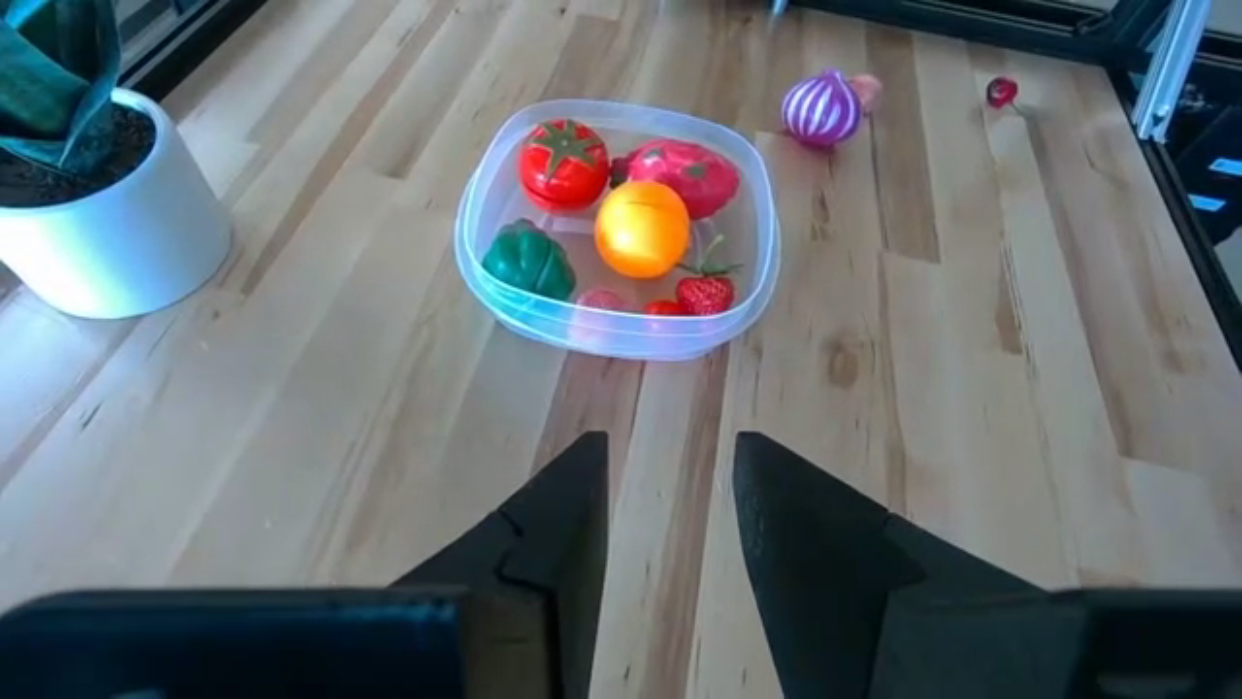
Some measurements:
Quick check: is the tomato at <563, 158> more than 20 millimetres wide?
yes
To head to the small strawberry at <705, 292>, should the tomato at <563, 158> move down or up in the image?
down
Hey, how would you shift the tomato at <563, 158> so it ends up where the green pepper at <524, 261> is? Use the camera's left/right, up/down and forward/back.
left: 16 millimetres, down: 63 millimetres, back: 36 millimetres
